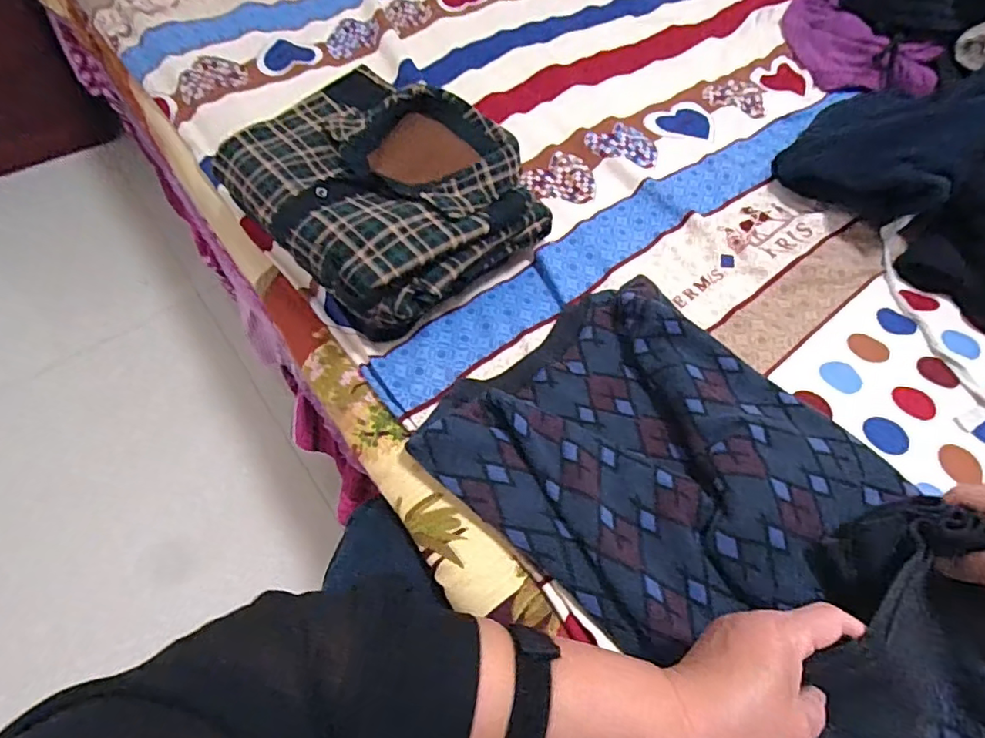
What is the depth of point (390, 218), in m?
0.556
